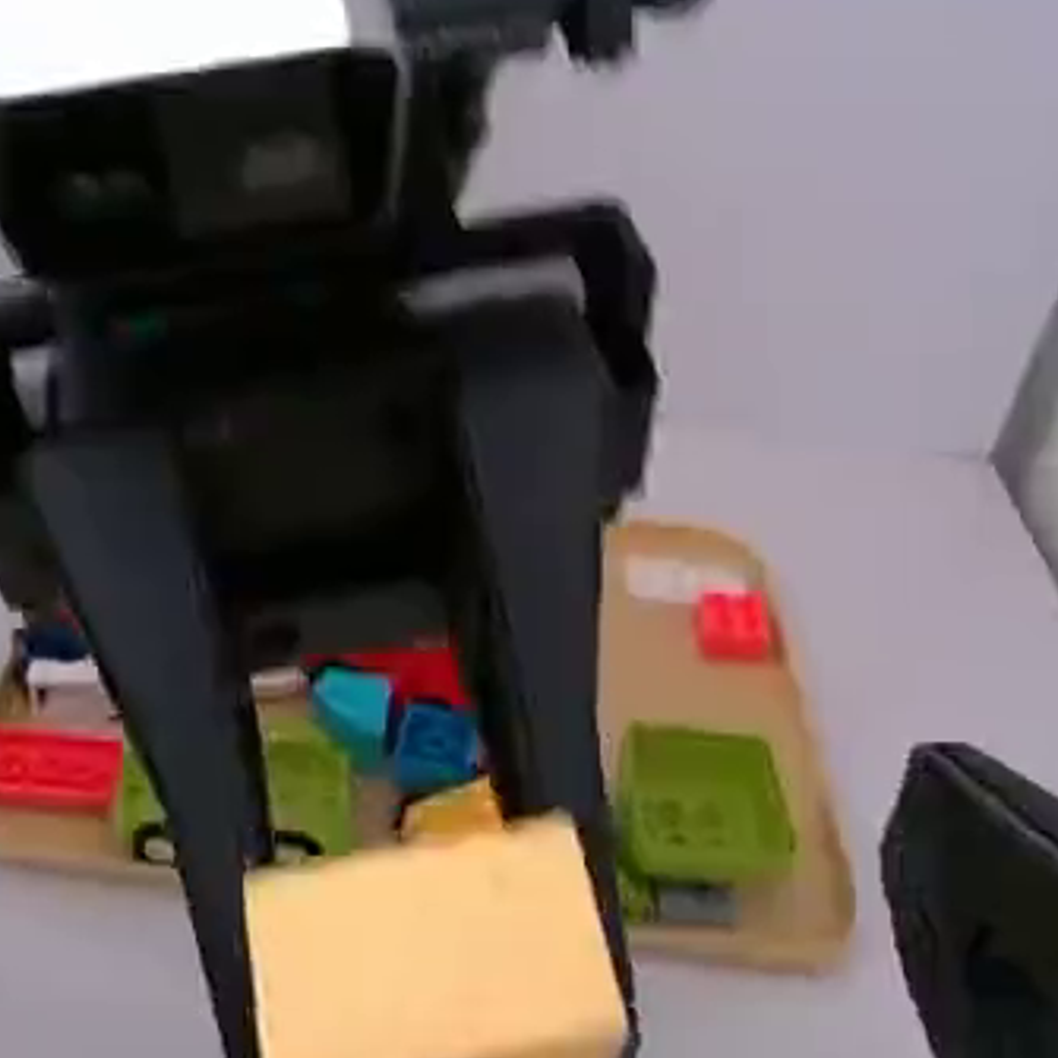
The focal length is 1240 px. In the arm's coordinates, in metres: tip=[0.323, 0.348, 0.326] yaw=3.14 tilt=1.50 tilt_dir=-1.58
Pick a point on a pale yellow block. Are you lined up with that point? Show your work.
Pale yellow block: pixel (446, 964)
Going straight down, the gripper lands at: (334, 1027)
Gap right in the picture: about 0.010 m
Gap up in the picture: about 0.005 m
Picture right, in the arm's axes = (cos(yaw), sin(yaw)) = (cos(3.14), sin(3.14)) = (-1.000, 0.002)
Picture up, in the arm's axes = (-sin(yaw), cos(yaw)) = (-0.002, -1.000)
Move = gap right * picture right + gap up * picture up = 0.010 * (-1.000, 0.002) + 0.005 * (-0.002, -1.000) = (-0.010, -0.005) m
Target = tip + move = (0.323, 0.348) + (-0.010, -0.005) = (0.313, 0.343) m
Length of the move = sqrt((-0.010)^2 + (-0.005)^2) = 0.011 m
Lined up (within 0.02 m)? 0.011 < 0.02, so yes
